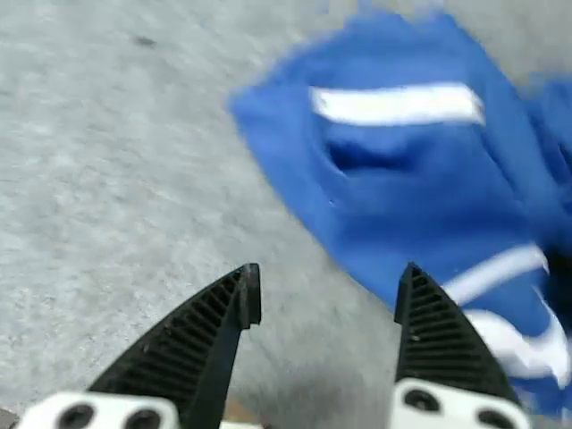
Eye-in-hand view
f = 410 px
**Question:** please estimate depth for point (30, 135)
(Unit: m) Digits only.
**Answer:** 0.204

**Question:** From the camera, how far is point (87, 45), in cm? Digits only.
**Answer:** 19.3

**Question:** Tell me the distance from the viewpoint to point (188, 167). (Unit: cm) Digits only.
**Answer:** 20.9

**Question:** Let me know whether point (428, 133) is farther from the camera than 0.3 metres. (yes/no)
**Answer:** No.

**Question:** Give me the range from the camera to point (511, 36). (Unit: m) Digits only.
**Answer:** 0.195

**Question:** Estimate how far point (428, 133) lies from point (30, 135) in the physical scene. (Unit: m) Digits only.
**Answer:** 0.193

